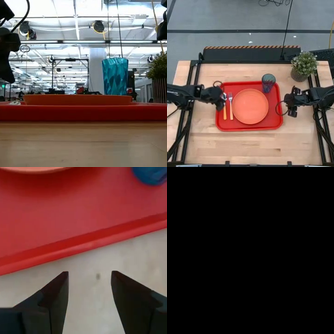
In the photo, the tray at (65,222) is found to the left of the gripper.
The estimated depth of the tray at (65,222) from the camera is 18 centimetres.
For the fingers to point right at the tray at (65,222), the wrist-cam view says move up.
